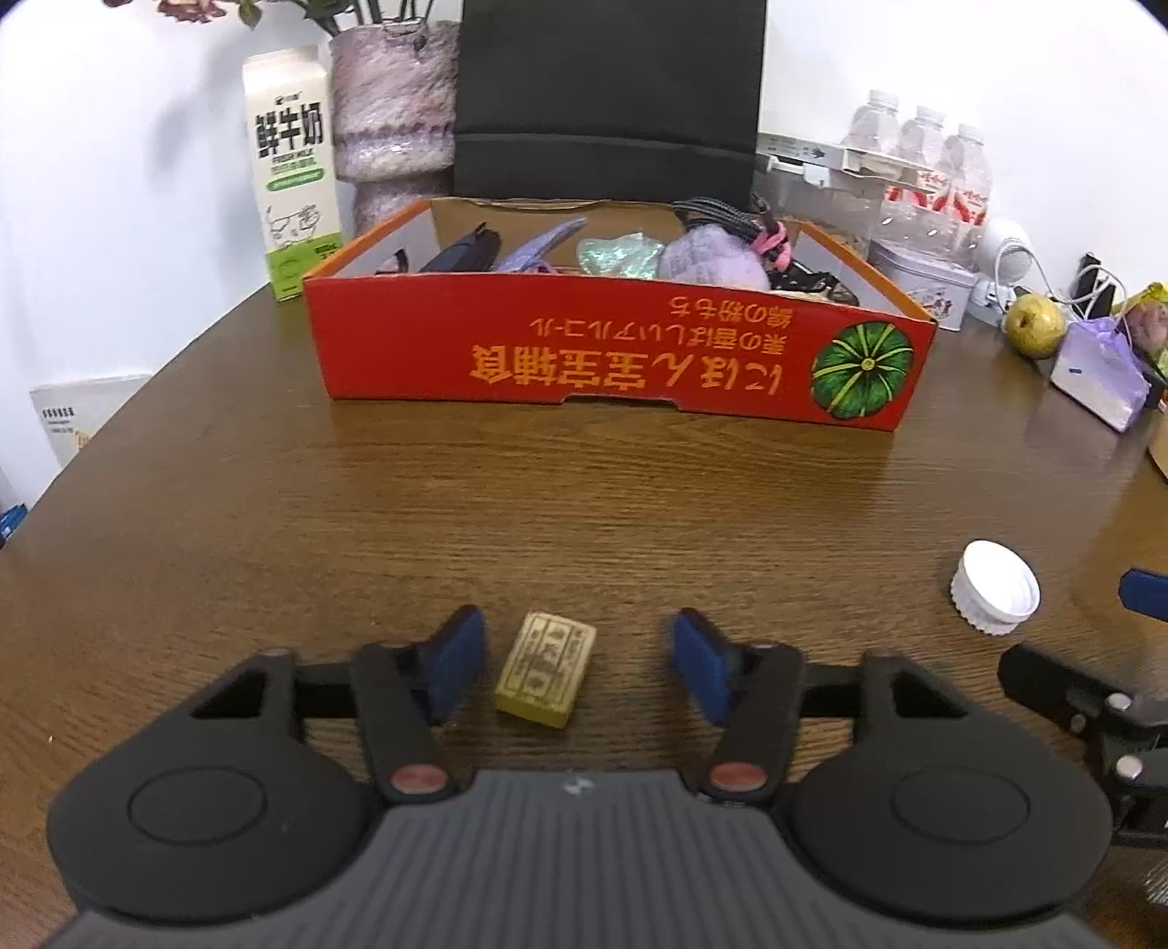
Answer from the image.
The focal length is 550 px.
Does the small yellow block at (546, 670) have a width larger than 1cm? Yep.
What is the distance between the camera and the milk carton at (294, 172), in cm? 35.6cm.
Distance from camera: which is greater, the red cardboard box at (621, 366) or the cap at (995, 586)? The red cardboard box.
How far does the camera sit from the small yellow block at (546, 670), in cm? 14.7cm.
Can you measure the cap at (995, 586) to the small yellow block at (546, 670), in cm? 17.3cm.
